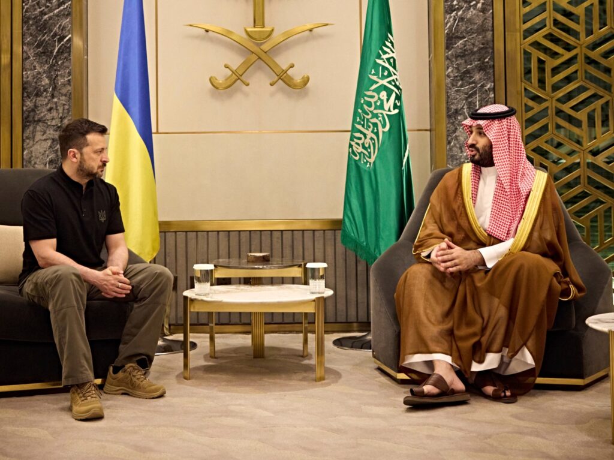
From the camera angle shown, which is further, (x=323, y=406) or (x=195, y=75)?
(x=195, y=75)

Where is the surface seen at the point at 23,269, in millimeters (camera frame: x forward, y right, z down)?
(2891, -1218, 170)

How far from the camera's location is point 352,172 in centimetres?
407

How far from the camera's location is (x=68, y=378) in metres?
2.58

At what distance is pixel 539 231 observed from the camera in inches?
115

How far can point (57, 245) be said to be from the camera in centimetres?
290

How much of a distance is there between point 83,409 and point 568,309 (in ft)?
6.47

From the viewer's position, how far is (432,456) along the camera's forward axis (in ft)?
6.62

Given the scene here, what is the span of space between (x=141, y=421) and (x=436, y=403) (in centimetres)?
111

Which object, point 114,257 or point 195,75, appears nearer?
point 114,257

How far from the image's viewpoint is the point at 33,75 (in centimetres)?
440

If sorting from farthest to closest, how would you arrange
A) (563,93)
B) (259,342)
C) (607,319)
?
(563,93), (259,342), (607,319)

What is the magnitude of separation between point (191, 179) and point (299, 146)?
2.52 feet

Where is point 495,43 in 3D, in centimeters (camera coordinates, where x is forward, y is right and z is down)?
(434, 122, -120)

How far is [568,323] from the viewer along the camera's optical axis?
2.81 m

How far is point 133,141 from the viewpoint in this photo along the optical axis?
3.99 meters

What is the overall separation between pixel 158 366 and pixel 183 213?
4.58 feet

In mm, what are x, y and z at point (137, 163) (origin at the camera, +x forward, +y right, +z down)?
(3979, -1002, -394)

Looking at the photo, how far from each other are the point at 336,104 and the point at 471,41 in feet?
3.16

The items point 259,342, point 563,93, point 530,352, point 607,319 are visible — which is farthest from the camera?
point 563,93

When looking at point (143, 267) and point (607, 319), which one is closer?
point (607, 319)

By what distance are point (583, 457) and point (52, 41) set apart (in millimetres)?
3936

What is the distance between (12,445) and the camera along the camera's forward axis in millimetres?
2158
